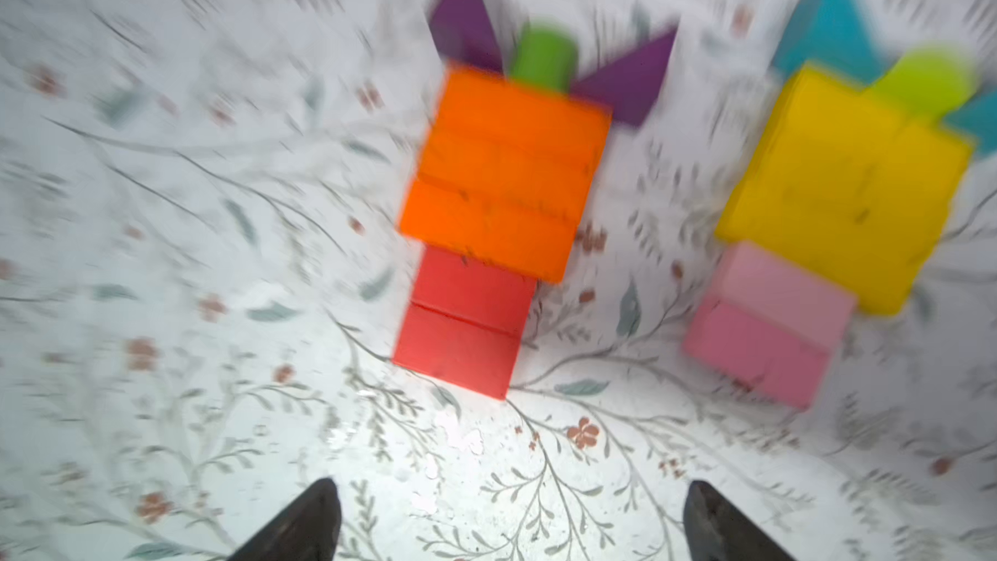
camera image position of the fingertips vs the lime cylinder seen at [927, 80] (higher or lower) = Lower.
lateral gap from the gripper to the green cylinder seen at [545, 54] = 1.5 centimetres right.
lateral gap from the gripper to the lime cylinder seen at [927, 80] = 18.9 centimetres right.
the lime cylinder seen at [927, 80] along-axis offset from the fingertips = 13.2 centimetres.
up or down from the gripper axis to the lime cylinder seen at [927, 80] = Up.
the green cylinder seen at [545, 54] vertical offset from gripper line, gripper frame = 10.5 centimetres up.
